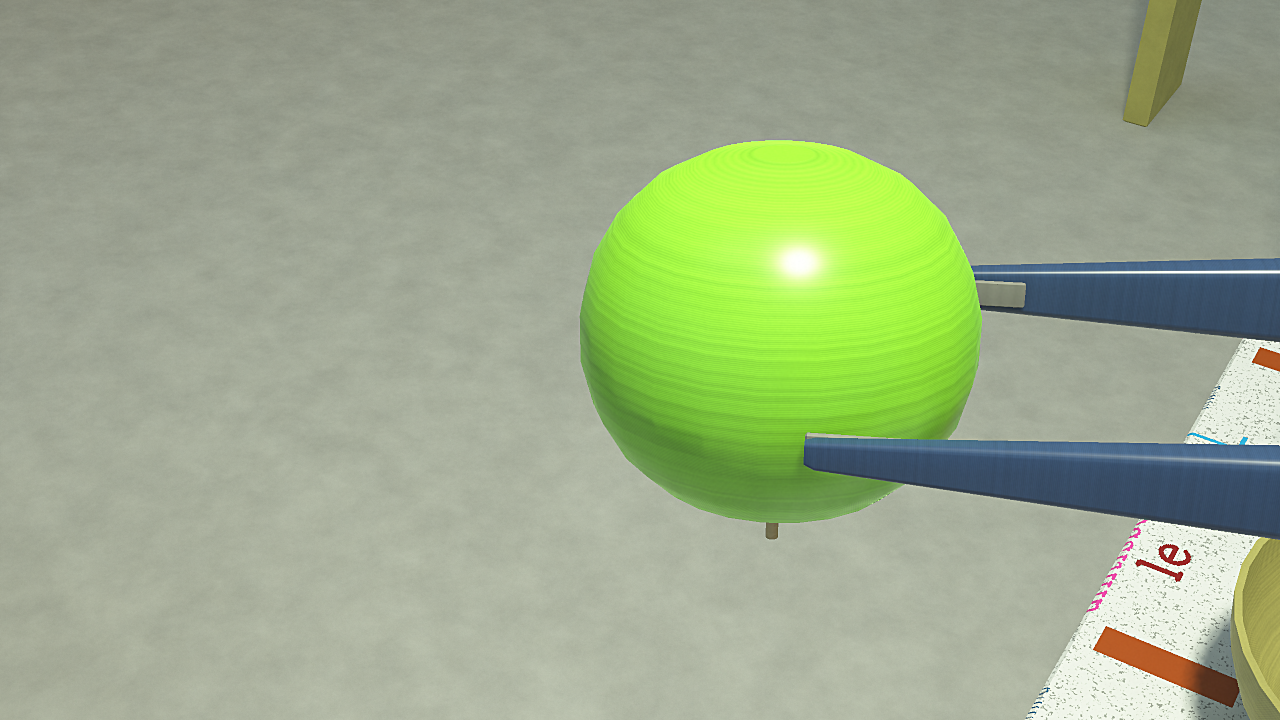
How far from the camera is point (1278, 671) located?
666 mm

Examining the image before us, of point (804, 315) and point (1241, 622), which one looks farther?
point (1241, 622)

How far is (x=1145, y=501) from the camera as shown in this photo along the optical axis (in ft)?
0.882

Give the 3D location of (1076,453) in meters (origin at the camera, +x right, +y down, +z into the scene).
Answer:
(0.071, 0.015, 0.269)

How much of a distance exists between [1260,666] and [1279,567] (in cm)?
4.2

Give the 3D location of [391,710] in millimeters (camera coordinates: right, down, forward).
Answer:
(-259, 365, 1731)

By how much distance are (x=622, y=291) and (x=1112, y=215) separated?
2440mm

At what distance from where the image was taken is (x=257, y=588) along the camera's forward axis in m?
1.871

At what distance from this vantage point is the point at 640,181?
2648mm

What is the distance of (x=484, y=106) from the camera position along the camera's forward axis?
2.840m

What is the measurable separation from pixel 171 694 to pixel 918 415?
5.195 ft

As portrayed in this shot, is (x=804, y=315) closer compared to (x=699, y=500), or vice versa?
(x=804, y=315)

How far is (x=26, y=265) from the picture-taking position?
239.4 cm

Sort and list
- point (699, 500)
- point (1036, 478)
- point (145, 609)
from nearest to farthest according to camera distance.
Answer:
1. point (1036, 478)
2. point (699, 500)
3. point (145, 609)

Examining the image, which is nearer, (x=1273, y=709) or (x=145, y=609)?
(x=1273, y=709)

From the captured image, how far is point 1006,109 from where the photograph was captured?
2.893 meters

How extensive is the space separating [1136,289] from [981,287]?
31mm

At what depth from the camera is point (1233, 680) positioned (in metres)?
0.691

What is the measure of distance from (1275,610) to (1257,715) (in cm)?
8.5

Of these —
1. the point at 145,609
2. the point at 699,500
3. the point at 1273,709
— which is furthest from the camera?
the point at 145,609

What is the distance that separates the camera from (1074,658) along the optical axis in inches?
27.48

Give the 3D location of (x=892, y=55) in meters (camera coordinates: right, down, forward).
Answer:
(0.465, -0.560, 3.056)
